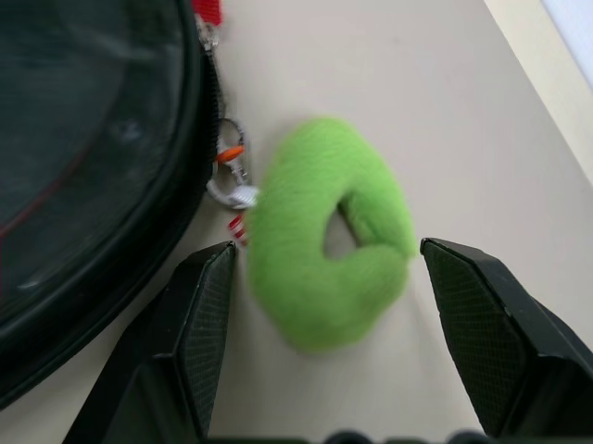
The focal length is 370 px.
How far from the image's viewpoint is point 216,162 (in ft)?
0.335

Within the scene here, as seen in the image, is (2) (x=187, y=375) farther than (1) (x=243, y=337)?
No

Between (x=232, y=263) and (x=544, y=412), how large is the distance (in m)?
0.068

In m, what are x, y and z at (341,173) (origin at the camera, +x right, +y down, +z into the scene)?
(0.014, -0.014, 0.103)

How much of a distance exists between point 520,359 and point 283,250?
0.054 metres

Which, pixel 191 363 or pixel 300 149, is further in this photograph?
pixel 300 149

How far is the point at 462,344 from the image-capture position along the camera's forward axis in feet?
0.270

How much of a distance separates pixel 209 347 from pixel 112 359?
20 mm

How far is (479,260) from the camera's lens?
0.079 meters

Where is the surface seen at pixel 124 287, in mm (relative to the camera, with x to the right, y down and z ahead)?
(-36, 14, 79)

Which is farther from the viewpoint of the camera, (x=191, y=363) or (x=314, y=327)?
(x=314, y=327)

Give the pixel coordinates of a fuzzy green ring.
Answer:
[324,230]

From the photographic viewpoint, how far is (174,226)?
0.087 metres

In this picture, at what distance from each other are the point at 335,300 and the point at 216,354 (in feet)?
0.107

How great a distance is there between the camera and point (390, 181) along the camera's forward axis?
0.111m

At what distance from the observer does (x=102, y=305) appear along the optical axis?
2.97 inches

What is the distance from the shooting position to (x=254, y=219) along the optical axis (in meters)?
0.096

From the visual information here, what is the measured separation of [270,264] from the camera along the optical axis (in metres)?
0.092
